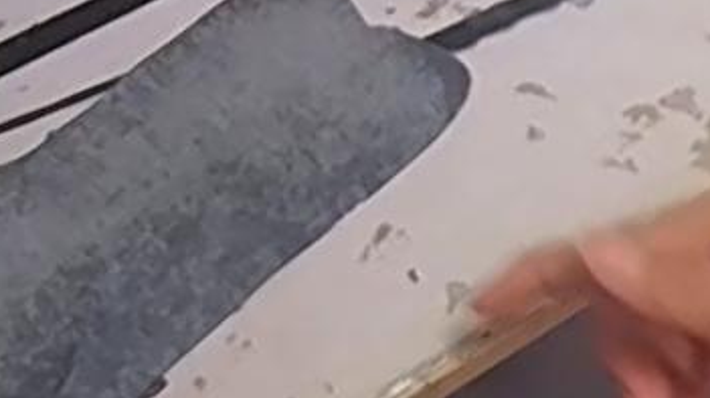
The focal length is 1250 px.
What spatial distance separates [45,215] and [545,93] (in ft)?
0.565

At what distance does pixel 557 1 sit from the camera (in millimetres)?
454

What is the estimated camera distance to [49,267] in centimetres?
40.7

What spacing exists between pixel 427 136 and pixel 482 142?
19mm

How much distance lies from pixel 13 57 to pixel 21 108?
2.4cm

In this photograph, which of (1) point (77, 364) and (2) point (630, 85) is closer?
(1) point (77, 364)

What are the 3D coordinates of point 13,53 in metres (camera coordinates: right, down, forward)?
(-0.123, -0.052, 0.462)

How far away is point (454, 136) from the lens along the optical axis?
42.4 cm

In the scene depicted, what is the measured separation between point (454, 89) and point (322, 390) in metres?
0.120

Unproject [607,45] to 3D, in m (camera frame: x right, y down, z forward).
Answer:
(0.089, -0.054, 0.438)

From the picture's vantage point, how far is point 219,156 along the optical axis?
428 mm

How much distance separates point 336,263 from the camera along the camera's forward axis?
401mm

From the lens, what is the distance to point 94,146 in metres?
0.433

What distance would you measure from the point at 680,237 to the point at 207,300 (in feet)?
0.498

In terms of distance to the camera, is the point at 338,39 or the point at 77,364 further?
the point at 338,39

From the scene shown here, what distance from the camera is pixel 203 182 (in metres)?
0.421

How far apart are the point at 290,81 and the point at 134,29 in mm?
66

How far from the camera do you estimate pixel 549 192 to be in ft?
1.341

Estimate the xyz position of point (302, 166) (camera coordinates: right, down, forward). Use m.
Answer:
(-0.017, -0.011, 0.422)

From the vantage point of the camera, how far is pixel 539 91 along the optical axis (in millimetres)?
430
